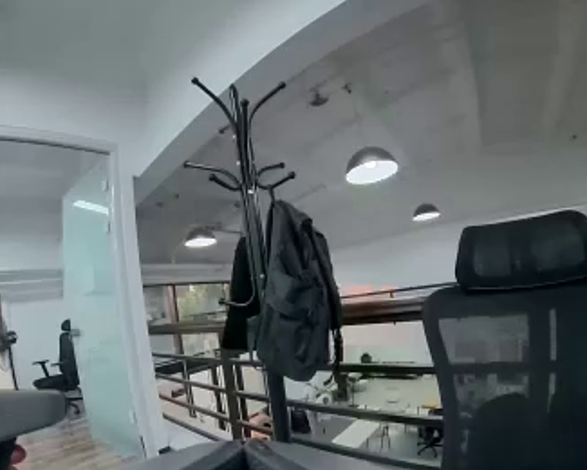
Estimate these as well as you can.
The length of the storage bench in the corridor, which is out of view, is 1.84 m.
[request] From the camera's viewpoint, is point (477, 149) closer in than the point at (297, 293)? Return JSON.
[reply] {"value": false}
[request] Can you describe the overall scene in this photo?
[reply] This is an office on an upper level, with a black coat stand holding dark items beside a railing. Dome-shaped lamps hang from the ceiling, and desks can be seen on the level below. Black office chairs are on the right and in a room on the left.
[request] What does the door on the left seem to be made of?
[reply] Frosted glass
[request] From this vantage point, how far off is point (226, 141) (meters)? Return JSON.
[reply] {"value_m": 3.7}
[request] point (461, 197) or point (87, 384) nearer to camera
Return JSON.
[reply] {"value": "point (87, 384)"}
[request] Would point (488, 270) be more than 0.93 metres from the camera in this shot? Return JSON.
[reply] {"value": false}
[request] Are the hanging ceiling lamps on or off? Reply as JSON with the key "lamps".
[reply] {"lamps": "on"}
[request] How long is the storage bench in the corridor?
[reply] 1.84 m
